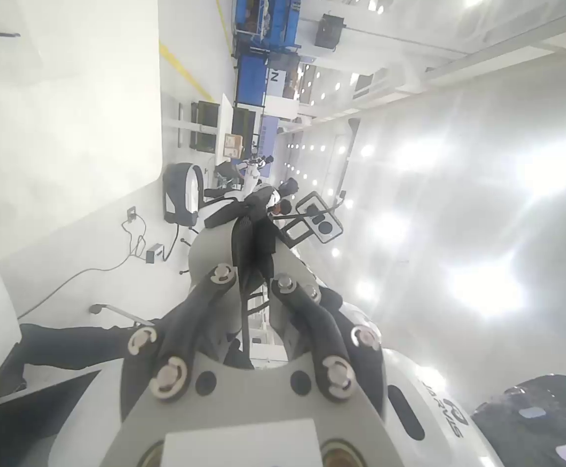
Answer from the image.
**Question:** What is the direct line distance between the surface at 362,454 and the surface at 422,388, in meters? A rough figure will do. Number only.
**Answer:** 0.43

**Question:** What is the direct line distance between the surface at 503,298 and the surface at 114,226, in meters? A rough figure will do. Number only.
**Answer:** 4.63

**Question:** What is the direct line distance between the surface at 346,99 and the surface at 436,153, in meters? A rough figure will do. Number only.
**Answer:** 2.73

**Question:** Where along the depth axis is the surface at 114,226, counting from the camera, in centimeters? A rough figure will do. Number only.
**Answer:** 147

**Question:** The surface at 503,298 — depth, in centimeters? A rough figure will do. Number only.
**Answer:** 334

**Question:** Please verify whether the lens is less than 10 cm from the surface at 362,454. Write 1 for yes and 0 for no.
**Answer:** 1

